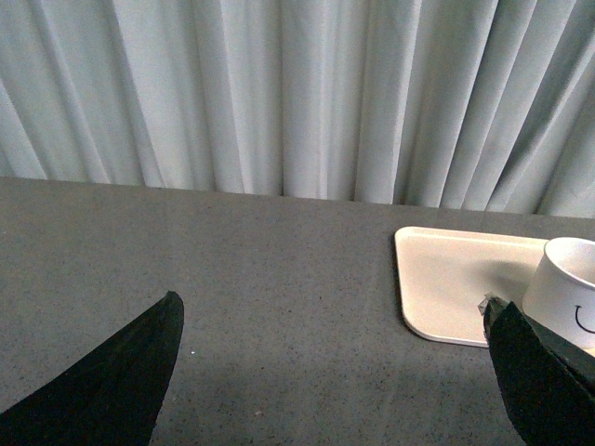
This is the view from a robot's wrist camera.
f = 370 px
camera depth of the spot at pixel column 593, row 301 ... 34 cm
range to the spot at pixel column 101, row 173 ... 73 cm
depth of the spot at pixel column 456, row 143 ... 61 cm
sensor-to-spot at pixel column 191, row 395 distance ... 34 cm
